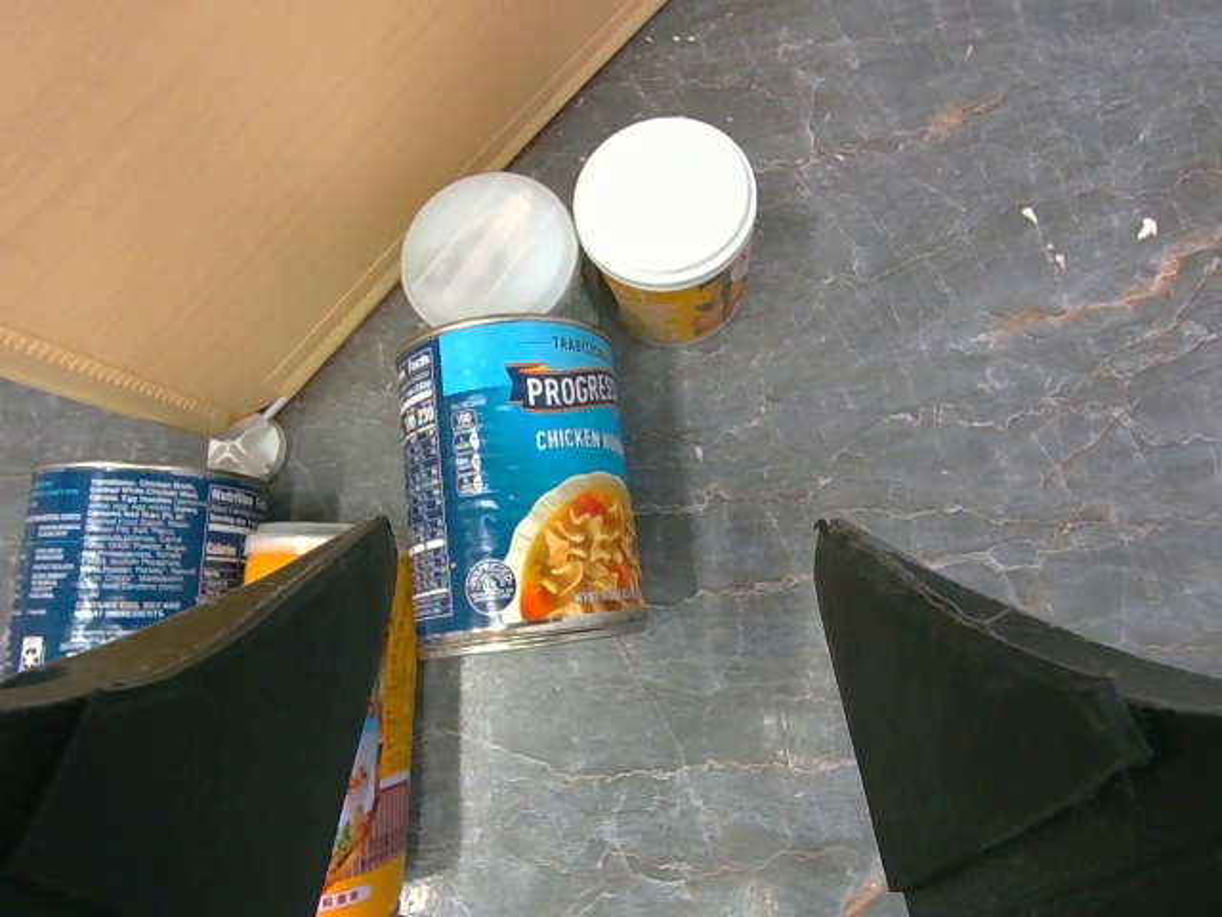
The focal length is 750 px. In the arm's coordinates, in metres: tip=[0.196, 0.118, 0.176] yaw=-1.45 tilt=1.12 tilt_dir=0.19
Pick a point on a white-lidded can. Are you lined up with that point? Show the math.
White-lidded can: at (663, 199)
Where the gripper would land if lowered vertically: (663, 591)
Gap right in the picture ≈ 0.008 m
Gap up in the picture ≈ 0.133 m
Picture right, in the arm's axes = (cos(yaw), sin(yaw)) = (cos(-1.45), sin(-1.45)) = (0.121, -0.993)
Picture up, in the arm's axes = (-sin(yaw), cos(yaw)) = (0.993, 0.121)
Move = gap right × picture right + gap up × picture up = 0.008 × (0.121, -0.993) + 0.133 × (0.993, 0.121) = (0.133, 0.008) m
New position = tip + move = (0.196, 0.118) + (0.133, 0.008) = (0.329, 0.126) m
Distance to move = √(0.133² + 0.008²) = 0.133 m
Lined up (within 0.02 m)? 0.133 ≥ 0.02, so no
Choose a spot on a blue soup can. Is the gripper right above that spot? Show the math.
Blue soup can: at (520, 505)
Where the gripper would land if lowered vertically: (663, 591)
Gap right in the picture ≈ -0.040 m
Gap up in the picture ≈ 0.023 m
Picture right, in the arm's axes = (cos(yaw), sin(yaw)) = (cos(-1.45), sin(-1.45)) = (0.121, -0.993)
Picture up, in the arm's axes = (-sin(yaw), cos(yaw)) = (0.993, 0.121)
Move = gap right × picture right + gap up × picture up = -0.040 × (0.121, -0.993) + 0.023 × (0.993, 0.121) = (0.018, 0.043) m
New position = tip + move = (0.196, 0.118) + (0.018, 0.043) = (0.214, 0.161) m
Distance to move = √(0.018² + 0.043²) = 0.047 m
Lined up (within 0.02 m)? 0.047 ≥ 0.02, so no
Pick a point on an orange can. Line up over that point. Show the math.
Orange can: at (367, 864)
Where the gripper would land if lowered vertically: (663, 591)
Gap right in the picture ≈ -0.102 m
Gap up in the picture ≈ -0.096 m
Picture right, in the arm's axes = (cos(yaw), sin(yaw)) = (cos(-1.45), sin(-1.45)) = (0.121, -0.993)
Picture up, in the arm's axes = (-sin(yaw), cos(yaw)) = (0.993, 0.121)
Move = gap right × picture right + gap up × picture up = -0.102 × (0.121, -0.993) + (-0.096) × (0.993, 0.121) = (-0.108, 0.090) m
New position = tip + move = (0.196, 0.118) + (-0.108, 0.090) = (0.088, 0.208) m
Distance to move = √((-0.108)² + 0.090²) = 0.141 m
Lined up before moving (within 0.02 m)? 0.141 ≥ 0.02, so no
